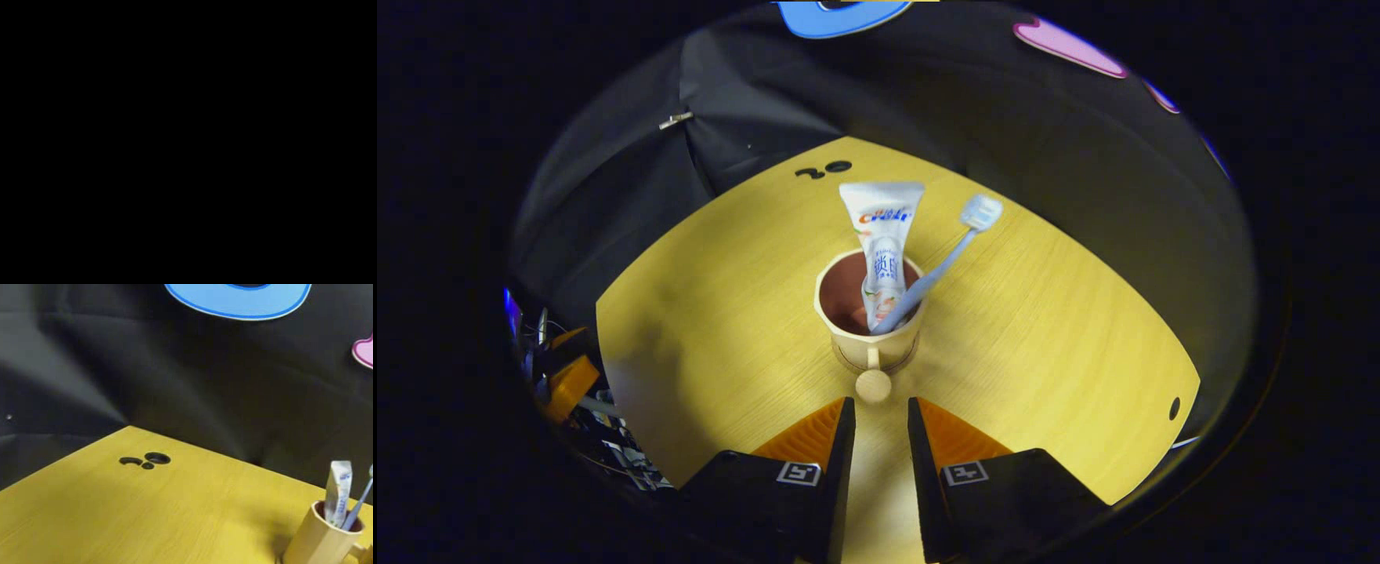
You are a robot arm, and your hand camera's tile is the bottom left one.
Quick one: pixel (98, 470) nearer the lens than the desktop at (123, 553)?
nope
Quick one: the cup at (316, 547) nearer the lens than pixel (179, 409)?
yep
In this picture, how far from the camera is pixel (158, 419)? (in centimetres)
In camera coordinates, pixel (158, 419) has a depth of 71.4 centimetres.
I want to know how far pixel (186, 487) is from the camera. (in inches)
Along the camera's viewing axis, pixel (186, 487) is 20.1 inches out.
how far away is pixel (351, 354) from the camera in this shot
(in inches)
Pixel (351, 354) is at a depth of 20.2 inches.
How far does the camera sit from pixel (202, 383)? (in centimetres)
From the viewpoint of this photo, pixel (202, 383) is 64.3 centimetres away.
